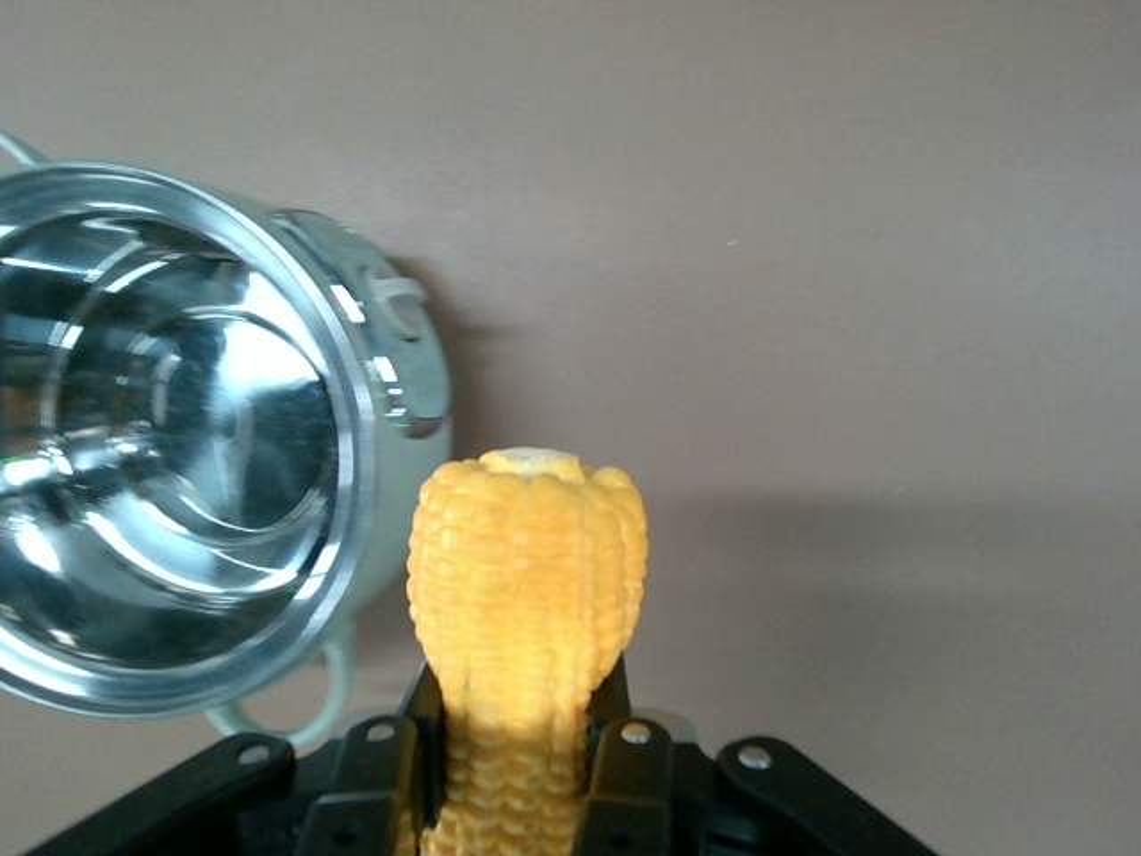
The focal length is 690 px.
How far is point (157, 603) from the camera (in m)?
0.36
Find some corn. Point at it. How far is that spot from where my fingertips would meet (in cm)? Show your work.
Where the fingertips would meet: at (529, 682), depth ≈ 16.4 cm
Corn: at (525, 571), depth ≈ 12.8 cm
Forward = object depth - fingertip depth = 12.8 - 16.4 = -3.6 cm
Right of the fingertips ≈ 0.2 cm
Down from the fingertips ≈ -3.4 cm
Distance = sqrt(forward^2 + right^2 + down^2) = sqrt((-3.6)^2 + 0.2^2 + (-3.4)^2) = 5.0 cm
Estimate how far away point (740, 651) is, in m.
0.42
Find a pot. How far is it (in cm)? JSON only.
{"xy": [180, 430], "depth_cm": 39.2}
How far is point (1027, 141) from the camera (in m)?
0.38
